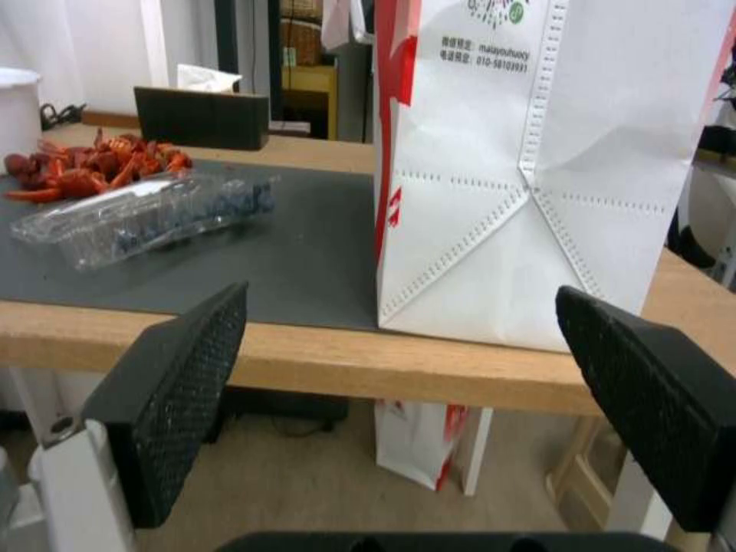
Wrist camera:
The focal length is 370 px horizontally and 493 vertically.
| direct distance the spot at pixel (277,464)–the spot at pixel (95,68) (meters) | 0.923 |
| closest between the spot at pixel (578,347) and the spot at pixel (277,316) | spot at pixel (578,347) |
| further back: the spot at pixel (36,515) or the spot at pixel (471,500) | spot at pixel (471,500) |
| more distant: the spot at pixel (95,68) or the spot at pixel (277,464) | spot at pixel (277,464) |
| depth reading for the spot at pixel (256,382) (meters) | 0.285 |
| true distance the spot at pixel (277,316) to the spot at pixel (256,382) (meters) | 0.048 |
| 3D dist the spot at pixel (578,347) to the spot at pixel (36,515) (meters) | 0.126 |
